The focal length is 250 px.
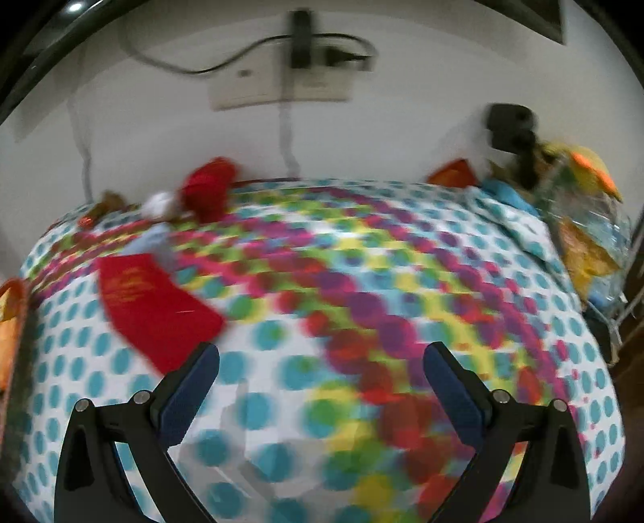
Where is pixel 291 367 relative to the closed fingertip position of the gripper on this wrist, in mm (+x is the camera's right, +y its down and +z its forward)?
(-20, 23, 20)

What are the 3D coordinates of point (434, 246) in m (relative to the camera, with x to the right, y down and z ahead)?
(0.116, -0.028, 0.234)

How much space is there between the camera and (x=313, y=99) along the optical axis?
252 mm

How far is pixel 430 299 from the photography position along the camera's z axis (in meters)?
0.187

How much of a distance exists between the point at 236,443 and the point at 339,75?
363 mm

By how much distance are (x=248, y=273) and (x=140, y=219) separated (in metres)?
0.217

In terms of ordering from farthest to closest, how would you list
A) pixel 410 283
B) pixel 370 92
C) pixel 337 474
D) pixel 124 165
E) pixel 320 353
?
1. pixel 124 165
2. pixel 370 92
3. pixel 410 283
4. pixel 320 353
5. pixel 337 474

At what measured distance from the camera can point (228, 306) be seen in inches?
7.14

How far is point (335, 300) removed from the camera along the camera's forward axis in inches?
7.39

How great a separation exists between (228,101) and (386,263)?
27.3 centimetres

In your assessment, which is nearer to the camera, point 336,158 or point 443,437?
point 443,437

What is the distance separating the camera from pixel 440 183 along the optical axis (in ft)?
1.112

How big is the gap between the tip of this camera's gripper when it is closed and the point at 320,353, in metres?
0.031

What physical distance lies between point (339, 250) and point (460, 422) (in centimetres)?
18.1

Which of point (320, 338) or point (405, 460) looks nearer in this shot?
point (405, 460)

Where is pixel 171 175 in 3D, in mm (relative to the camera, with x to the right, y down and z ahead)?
(-226, -148, 304)

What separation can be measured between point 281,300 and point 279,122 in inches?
9.18

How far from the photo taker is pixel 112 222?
0.911 feet

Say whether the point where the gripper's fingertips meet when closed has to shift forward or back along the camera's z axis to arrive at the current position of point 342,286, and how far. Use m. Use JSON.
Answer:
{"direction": "forward", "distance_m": 0.069}

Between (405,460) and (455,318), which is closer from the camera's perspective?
(405,460)

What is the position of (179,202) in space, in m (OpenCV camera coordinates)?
(-0.161, -0.081, 0.241)

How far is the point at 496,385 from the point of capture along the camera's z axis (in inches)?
5.12

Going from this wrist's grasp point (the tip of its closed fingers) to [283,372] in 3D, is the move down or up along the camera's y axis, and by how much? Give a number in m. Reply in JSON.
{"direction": "down", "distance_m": 0.026}

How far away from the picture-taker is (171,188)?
318mm

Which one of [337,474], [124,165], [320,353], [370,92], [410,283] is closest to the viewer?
[337,474]

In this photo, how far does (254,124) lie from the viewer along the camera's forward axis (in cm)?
27.2

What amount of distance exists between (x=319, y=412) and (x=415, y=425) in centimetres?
5.8
